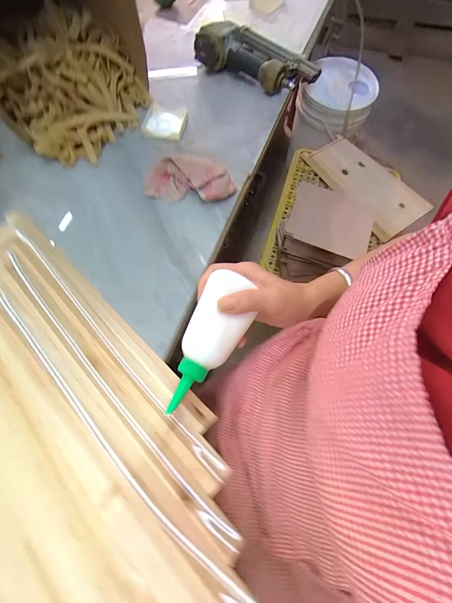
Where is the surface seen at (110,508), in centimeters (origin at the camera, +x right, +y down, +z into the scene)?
(-10.8, 19.5, 25.9)

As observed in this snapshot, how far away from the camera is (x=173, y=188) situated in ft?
1.545

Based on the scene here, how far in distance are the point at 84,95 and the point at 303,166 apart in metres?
0.754

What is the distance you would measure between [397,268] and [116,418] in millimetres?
309

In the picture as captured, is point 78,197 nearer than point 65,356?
No

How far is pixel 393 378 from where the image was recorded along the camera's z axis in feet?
0.519

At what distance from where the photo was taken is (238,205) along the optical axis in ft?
1.592

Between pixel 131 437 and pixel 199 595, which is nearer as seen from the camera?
pixel 199 595

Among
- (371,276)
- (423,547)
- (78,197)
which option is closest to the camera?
(423,547)

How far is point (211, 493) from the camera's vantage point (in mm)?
292

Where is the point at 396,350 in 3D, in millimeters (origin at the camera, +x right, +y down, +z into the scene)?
(100, 29, 161)

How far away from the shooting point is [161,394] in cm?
33.8

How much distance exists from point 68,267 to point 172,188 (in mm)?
211

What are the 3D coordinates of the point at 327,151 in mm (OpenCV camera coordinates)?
(366, -542, 993)

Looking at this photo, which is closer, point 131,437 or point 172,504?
point 172,504

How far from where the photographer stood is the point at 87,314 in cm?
37.1

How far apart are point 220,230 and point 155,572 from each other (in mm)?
421

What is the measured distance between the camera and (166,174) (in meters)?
0.470

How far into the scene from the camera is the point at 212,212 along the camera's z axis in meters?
0.461

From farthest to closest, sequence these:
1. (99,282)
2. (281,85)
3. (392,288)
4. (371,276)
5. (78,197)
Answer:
(281,85)
(78,197)
(99,282)
(371,276)
(392,288)

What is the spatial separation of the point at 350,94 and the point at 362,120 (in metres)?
0.105

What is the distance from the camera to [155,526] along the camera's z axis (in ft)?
0.836

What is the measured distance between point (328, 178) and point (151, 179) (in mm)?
739
